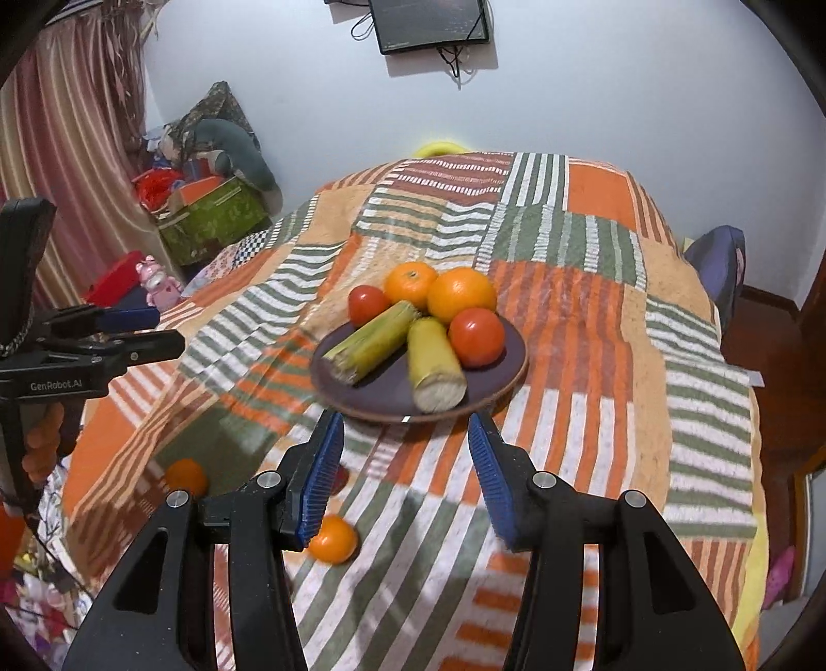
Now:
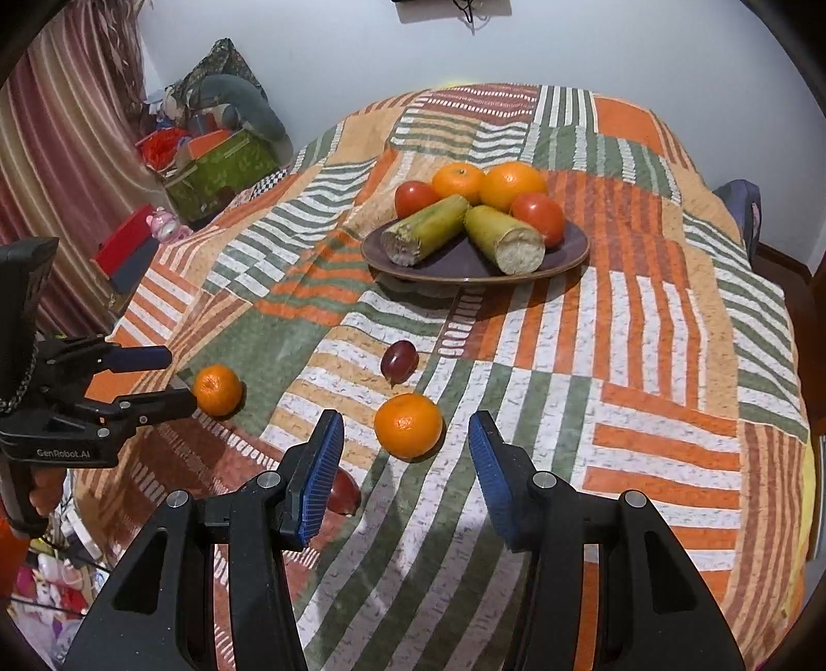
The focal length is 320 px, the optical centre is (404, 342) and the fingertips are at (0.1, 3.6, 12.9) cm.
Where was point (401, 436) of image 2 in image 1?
[320, 550]
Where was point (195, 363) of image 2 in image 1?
[169, 451]
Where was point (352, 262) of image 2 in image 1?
[305, 369]
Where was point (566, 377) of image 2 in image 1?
[471, 508]
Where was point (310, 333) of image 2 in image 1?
[263, 439]
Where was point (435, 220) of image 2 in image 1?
[374, 341]
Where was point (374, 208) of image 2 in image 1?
[330, 308]
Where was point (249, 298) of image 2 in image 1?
[216, 390]
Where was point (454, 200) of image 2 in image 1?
[401, 309]
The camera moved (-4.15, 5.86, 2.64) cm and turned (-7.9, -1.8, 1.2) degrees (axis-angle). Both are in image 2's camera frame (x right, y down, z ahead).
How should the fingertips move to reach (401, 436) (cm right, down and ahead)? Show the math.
Match in image 1: (320, 550)
Lens distortion: too large to triangulate
Depth ≈ 14.8 cm
Right of the camera ≈ -0.1 cm
Down from the camera ≈ 4.5 cm
Offset = (right, down, depth) − fingertips = (-0.1, 4.5, 14.8) − (0.1, 3.6, 12.9) = (-0.2, 0.9, 1.9) cm
Between the fingers? no
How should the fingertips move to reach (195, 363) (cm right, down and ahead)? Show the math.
Match in image 1: (169, 451)
Lens distortion: too large to triangulate
Depth ≈ 22.8 cm
Right of the camera ≈ -17.6 cm
Down from the camera ≈ 1.8 cm
Offset = (right, down, depth) − fingertips = (-17.6, 1.8, 22.8) − (0.1, 3.6, 12.9) = (-17.7, -1.8, 9.9) cm
Between the fingers? no
